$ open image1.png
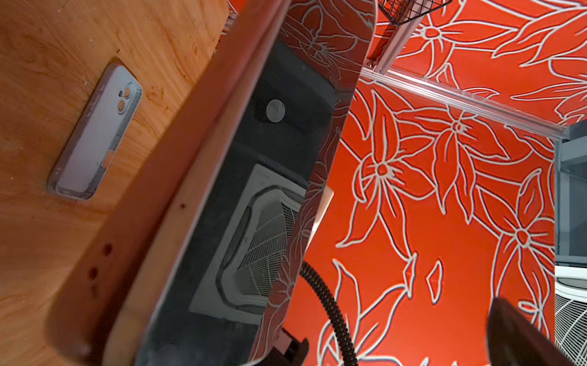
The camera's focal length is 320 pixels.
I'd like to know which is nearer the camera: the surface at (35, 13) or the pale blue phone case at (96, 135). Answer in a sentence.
Of the surface at (35, 13) and the pale blue phone case at (96, 135), nearest the camera position is the surface at (35, 13).
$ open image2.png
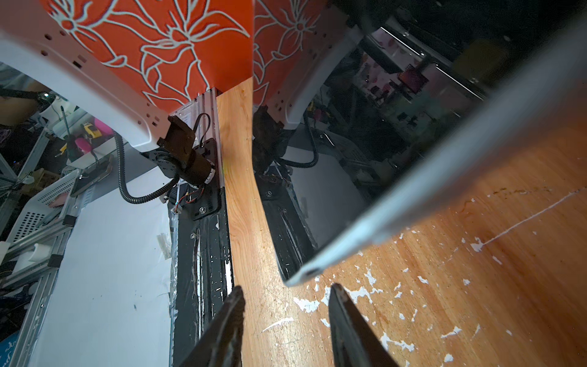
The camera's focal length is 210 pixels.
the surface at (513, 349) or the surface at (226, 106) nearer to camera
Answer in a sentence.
Between the surface at (226, 106) and the surface at (513, 349), the nearer to the camera turns out to be the surface at (513, 349).
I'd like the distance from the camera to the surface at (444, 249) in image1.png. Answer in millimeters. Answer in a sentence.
The depth of the surface at (444, 249) in image1.png is 747 mm.
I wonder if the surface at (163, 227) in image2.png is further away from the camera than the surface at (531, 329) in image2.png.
Yes
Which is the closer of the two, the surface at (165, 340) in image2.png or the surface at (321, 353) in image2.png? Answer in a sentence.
From the camera's viewpoint, the closer of the surface at (165, 340) in image2.png and the surface at (321, 353) in image2.png is the surface at (321, 353) in image2.png.
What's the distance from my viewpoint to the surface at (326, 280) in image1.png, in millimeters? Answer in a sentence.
The surface at (326, 280) in image1.png lies at roughly 729 mm from the camera.
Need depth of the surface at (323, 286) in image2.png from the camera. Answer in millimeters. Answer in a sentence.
The depth of the surface at (323, 286) in image2.png is 298 mm.
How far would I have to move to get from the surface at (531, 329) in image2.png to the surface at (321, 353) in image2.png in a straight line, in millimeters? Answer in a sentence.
The direct distance between the surface at (531, 329) in image2.png and the surface at (321, 353) in image2.png works out to 224 mm.
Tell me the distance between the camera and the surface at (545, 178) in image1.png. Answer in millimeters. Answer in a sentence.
As far as I can tell, the surface at (545, 178) in image1.png is 783 mm from the camera.
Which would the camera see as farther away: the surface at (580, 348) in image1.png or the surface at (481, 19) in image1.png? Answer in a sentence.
For the surface at (580, 348) in image1.png versus the surface at (481, 19) in image1.png, the deeper object is the surface at (580, 348) in image1.png.
